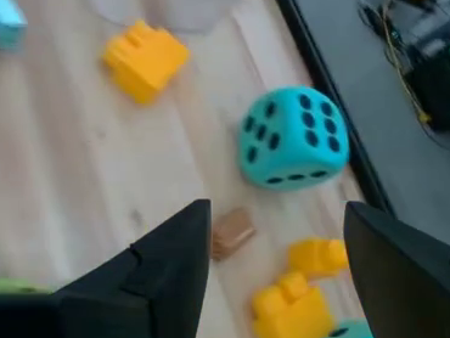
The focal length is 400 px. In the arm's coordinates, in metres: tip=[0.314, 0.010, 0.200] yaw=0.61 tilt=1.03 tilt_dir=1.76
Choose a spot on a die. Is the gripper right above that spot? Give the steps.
Die: at (293, 137)
Spot straight below the gripper: (73, 311)
Offset right in the picture: about 0.136 m
Offset up in the picture: about 0.146 m
Picture right, in the arm's axes = (cos(yaw), sin(yaw)) = (cos(0.61), sin(0.61)) = (0.820, 0.573)
Picture up, in the arm's axes = (-sin(yaw), cos(yaw)) = (-0.573, 0.820)
Move = offset right * picture right + offset up * picture up = 0.136 * (0.820, 0.573) + 0.146 * (-0.573, 0.820) = (0.028, 0.198) m
Goal = tip + move = (0.314, 0.010) + (0.028, 0.198) = (0.342, 0.208) m
Length of the move = sqrt(0.028^2 + 0.198^2) = 0.200 m
Lined up (within 0.02 m)? 0.200 >= 0.02, so no
